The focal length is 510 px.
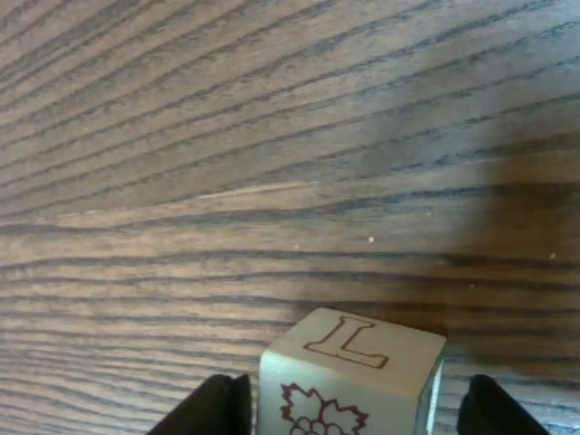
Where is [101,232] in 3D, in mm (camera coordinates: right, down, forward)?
(-54, 4, 151)

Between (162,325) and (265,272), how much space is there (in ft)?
0.127

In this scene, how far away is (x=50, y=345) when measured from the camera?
0.169 meters

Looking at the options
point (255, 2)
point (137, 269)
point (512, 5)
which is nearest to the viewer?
point (512, 5)

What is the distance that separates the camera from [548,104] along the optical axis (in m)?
0.092

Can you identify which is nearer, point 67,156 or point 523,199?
point 523,199

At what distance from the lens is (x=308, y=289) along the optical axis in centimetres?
12.2

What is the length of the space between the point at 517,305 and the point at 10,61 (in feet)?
0.507

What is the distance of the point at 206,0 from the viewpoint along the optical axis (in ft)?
0.404

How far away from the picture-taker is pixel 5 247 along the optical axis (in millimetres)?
171

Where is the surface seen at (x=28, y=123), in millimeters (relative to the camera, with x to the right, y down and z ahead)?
(-77, -28, 157)

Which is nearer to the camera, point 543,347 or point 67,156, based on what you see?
point 543,347

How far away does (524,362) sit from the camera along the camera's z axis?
0.331 feet

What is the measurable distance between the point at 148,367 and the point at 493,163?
0.366 feet

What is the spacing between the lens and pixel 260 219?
0.125 m

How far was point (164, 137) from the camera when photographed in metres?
0.135

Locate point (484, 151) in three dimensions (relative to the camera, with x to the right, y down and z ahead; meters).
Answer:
(0.039, -0.013, 0.099)

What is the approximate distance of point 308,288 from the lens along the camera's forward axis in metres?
0.122

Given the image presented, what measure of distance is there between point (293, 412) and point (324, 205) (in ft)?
0.150

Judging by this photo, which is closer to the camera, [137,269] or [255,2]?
[255,2]

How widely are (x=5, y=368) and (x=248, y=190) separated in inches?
4.72

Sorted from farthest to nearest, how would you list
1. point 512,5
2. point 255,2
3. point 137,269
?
point 137,269
point 255,2
point 512,5

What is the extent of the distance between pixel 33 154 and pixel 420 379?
0.429 feet
